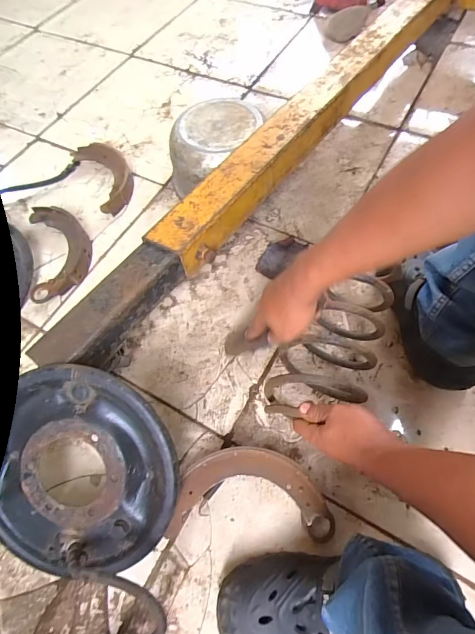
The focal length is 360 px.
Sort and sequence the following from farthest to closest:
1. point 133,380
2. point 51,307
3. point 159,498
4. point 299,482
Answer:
point 51,307, point 133,380, point 299,482, point 159,498

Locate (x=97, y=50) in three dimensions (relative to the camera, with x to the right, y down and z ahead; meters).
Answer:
(-0.404, -0.768, 1.049)

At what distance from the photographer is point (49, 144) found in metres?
0.888

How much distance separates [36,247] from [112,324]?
384 millimetres

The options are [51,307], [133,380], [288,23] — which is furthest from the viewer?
[288,23]

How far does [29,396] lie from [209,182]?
40.0 cm

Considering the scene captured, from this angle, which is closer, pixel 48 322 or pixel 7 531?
pixel 7 531

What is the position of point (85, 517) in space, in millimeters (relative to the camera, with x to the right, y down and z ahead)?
(-192, 252, 457)

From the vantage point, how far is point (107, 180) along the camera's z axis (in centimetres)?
82.1

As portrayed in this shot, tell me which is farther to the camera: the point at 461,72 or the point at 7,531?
the point at 461,72

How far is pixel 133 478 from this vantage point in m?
0.457

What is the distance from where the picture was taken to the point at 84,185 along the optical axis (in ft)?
2.695

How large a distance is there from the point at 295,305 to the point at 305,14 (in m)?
1.200

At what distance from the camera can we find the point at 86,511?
18.00 inches

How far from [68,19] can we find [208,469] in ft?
4.421

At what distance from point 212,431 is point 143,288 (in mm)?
242

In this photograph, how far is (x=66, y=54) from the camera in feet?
3.438

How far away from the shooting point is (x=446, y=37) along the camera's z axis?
41.34 inches

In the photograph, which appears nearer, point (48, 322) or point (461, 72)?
point (48, 322)

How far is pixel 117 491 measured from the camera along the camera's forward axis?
45.6 centimetres

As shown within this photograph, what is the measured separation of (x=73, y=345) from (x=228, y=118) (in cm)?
53.0

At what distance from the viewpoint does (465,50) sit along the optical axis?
98.6cm

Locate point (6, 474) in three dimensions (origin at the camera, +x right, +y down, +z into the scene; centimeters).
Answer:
(-30.5, 20.8, 48.0)
